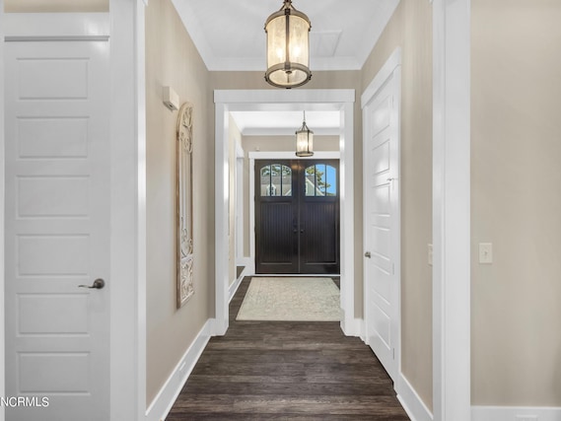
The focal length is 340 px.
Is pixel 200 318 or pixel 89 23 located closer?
pixel 89 23

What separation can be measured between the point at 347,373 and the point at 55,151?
2.49m

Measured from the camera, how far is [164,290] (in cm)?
210

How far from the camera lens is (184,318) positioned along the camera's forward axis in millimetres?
2564

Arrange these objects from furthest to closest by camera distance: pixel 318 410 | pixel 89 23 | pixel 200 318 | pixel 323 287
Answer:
pixel 323 287 > pixel 200 318 > pixel 318 410 > pixel 89 23

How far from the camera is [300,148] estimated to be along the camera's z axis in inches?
198

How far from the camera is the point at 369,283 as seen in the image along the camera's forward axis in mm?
3172

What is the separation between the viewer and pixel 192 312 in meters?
2.80

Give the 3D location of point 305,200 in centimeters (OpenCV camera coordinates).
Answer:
(49, -20, 667)

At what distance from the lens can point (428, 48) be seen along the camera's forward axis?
6.15ft

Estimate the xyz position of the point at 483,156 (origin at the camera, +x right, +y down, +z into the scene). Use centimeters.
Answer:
(105, -28, 174)

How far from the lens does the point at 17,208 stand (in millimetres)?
1767

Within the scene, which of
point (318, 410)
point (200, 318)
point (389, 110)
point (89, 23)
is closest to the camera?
point (89, 23)

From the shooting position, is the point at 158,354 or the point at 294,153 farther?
the point at 294,153

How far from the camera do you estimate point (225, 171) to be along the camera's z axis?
3543mm

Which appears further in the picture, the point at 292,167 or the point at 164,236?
the point at 292,167

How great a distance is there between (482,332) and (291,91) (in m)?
2.64

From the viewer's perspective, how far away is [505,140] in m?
1.75

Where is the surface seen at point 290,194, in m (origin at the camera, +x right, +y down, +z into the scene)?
(0.19, -0.31, 6.68)

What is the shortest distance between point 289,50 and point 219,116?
68.0 inches

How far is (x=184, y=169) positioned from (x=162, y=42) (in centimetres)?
87

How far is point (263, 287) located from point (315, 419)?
12.1 ft

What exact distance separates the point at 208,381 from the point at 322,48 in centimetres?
306
